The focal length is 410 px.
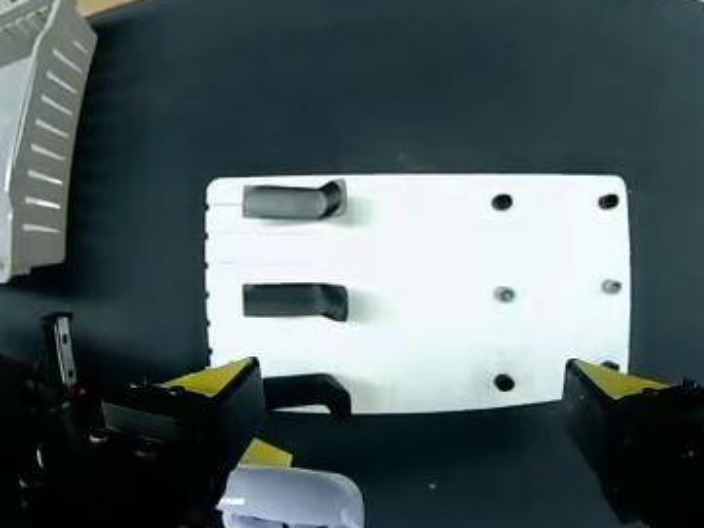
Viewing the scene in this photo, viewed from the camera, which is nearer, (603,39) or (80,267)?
(603,39)

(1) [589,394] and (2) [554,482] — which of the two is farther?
(2) [554,482]

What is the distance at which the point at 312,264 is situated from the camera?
0.268 metres

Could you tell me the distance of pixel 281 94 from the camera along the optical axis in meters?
0.277

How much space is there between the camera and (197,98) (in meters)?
0.285

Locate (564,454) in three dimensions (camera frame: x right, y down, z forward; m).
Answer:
(0.154, 0.153, 0.261)

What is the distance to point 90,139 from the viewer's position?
0.975ft

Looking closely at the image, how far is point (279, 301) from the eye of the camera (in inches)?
9.61

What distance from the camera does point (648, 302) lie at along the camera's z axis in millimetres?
251

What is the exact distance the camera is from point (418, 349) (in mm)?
262

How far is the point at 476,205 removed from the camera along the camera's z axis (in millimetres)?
256

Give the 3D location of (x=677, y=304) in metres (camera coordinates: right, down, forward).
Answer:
(0.251, 0.041, 0.248)

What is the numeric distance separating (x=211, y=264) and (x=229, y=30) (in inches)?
7.26

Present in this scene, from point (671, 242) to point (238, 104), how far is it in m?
0.350

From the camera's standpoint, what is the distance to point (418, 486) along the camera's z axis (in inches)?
10.74

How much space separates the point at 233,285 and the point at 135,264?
9.1 cm

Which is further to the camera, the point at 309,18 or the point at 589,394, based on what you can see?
the point at 309,18

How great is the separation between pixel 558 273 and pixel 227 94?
0.272 metres

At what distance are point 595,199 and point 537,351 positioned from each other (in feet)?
0.374

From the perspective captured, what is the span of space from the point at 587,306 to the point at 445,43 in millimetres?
217

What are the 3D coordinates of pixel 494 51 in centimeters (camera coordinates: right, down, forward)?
(10.2, -15.6, 26.0)
